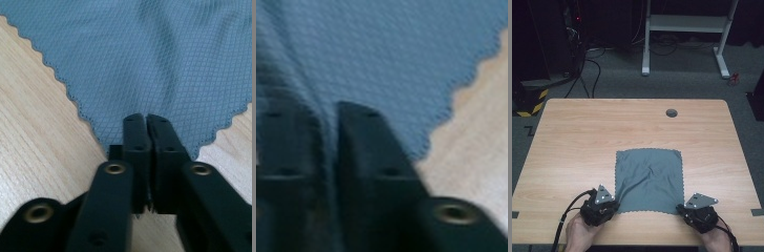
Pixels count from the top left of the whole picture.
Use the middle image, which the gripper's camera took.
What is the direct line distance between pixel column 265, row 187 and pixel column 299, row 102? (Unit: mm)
31
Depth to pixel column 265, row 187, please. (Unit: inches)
2.9
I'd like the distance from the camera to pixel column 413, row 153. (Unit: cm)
11.4
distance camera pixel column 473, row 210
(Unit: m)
0.076
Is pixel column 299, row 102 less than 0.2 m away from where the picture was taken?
Yes
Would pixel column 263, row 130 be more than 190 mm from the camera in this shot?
No
